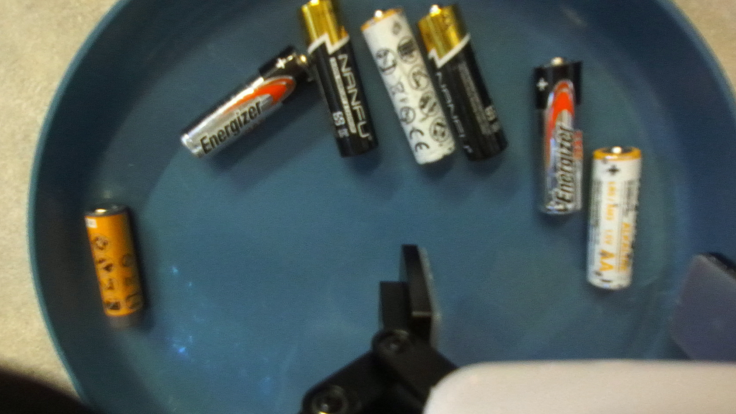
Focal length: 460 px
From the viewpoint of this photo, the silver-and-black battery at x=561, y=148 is 5.9 in away.
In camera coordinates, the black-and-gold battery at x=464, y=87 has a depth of 5.7 in.
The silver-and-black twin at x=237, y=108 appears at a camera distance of 6.0 in.
